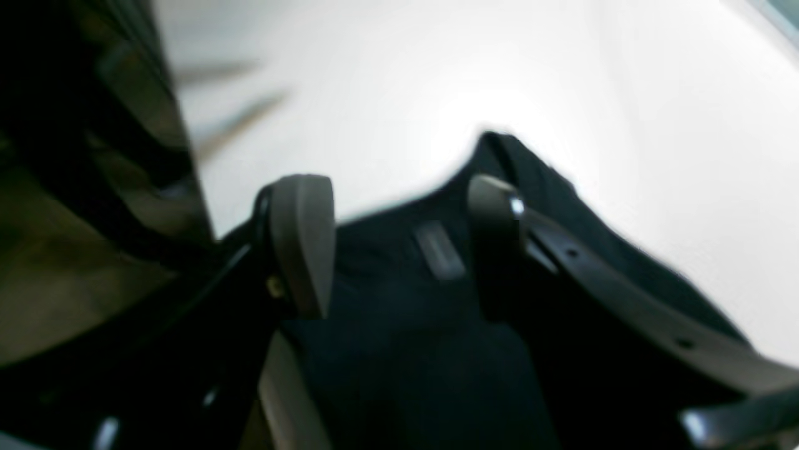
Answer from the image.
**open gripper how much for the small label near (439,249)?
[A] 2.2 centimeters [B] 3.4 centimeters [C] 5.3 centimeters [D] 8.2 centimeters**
A

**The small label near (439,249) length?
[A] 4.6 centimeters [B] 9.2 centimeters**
A

